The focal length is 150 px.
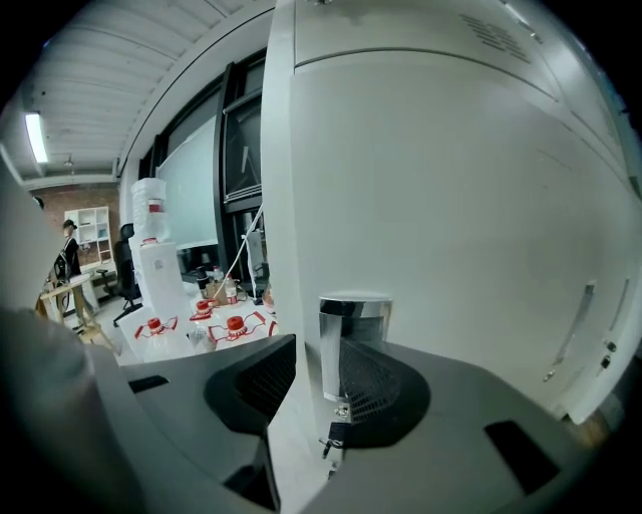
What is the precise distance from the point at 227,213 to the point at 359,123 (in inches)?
47.85

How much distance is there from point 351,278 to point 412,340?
0.221 ft

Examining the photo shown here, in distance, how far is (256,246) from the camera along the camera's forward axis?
3.830 feet

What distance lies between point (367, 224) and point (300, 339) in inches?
4.22

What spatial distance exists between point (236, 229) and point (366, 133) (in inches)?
50.06

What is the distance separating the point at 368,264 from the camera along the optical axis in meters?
0.098

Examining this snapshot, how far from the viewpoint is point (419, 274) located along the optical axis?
0.089 metres

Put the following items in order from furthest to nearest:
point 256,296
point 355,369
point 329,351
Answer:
point 256,296, point 329,351, point 355,369

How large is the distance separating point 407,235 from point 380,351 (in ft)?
0.232

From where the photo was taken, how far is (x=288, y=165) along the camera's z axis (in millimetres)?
89

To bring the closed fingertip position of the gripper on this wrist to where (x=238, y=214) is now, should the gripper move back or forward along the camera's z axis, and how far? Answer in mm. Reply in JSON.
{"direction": "forward", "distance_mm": 976}

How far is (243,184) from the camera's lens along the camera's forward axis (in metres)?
1.095

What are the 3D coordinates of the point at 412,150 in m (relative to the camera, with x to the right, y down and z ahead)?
(0.061, -0.071, 0.075)

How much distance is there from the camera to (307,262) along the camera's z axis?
0.111 m

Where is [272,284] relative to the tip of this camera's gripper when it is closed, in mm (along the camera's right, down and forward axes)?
(-28, -35, 8)

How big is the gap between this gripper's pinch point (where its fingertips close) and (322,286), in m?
0.036

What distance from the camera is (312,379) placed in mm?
129

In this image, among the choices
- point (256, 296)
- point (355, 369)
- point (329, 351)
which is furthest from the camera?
point (256, 296)

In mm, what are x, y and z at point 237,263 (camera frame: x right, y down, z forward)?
(-661, 20, 1169)

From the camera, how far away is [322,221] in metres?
0.102

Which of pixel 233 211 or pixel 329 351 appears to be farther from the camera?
pixel 233 211

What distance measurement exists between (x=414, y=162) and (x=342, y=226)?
0.209 ft

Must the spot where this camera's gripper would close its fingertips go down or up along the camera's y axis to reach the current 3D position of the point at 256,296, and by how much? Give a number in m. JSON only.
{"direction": "down", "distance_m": 0.192}

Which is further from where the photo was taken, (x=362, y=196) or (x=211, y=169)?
(x=211, y=169)

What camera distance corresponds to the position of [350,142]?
0.282 ft

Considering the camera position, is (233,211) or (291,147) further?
(233,211)

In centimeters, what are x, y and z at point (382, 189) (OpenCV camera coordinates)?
(4.1, -4.6, 8.7)
